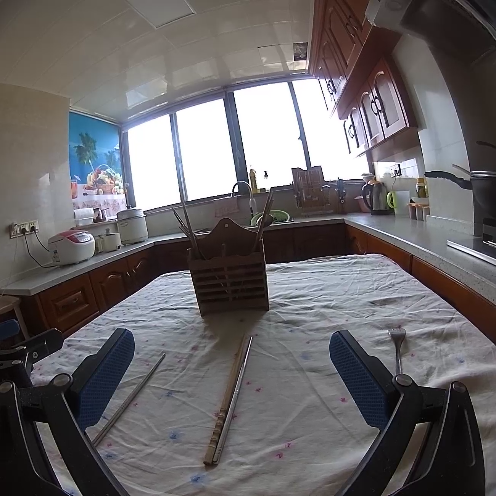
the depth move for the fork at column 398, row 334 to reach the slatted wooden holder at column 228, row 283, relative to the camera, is farther
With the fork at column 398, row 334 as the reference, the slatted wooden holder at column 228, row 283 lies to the left in the picture.
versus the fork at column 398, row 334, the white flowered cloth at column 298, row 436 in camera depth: closer
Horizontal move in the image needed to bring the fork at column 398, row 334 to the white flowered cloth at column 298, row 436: left.
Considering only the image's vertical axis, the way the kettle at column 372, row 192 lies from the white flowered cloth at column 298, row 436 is up.
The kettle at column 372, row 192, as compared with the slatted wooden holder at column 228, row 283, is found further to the right in the image.
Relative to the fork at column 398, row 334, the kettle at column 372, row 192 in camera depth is farther.
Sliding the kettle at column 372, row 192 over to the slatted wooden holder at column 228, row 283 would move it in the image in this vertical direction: down.
